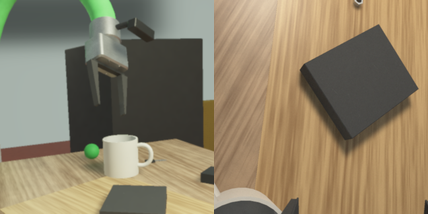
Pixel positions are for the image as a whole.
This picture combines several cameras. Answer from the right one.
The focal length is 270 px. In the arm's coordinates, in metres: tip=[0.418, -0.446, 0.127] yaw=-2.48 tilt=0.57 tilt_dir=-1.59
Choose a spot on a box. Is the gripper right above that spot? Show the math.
Box: pixel (359, 81)
Going straight down, the gripper lands at: (301, 186)
Offset right in the image ≈ 0.060 m
Offset up in the image ≈ 0.128 m
Image right, in the arm's axes = (cos(yaw), sin(yaw)) = (cos(-2.48), sin(-2.48)) = (-0.789, -0.614)
Image up, in the arm's axes = (-sin(yaw), cos(yaw)) = (0.614, -0.789)
Move = offset right · image right + offset up · image up = 0.060 · (-0.789, -0.614) + 0.128 · (0.614, -0.789) = (0.031, -0.138) m
New position = tip + move = (0.418, -0.446) + (0.031, -0.138) = (0.449, -0.584) m
Length of the move = √(0.031² + (-0.138)²) = 0.141 m
Lined up (within 0.02 m)? 0.141 ≥ 0.02, so no
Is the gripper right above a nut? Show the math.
Nut: pixel (357, 3)
Going straight down, the gripper lands at: (301, 186)
Offset right in the image ≈ 0.063 m
Offset up in the image ≈ 0.249 m
Image right, in the arm's axes = (cos(yaw), sin(yaw)) = (cos(-2.48), sin(-2.48)) = (-0.789, -0.614)
Image up, in the arm's axes = (-sin(yaw), cos(yaw)) = (0.614, -0.789)
Move = offset right · image right + offset up · image up = 0.063 · (-0.789, -0.614) + 0.249 · (0.614, -0.789) = (0.103, -0.235) m
New position = tip + move = (0.418, -0.446) + (0.103, -0.235) = (0.521, -0.681) m
Length of the move = √(0.103² + (-0.235)²) = 0.257 m
Lined up (within 0.02 m)? 0.257 ≥ 0.02, so no
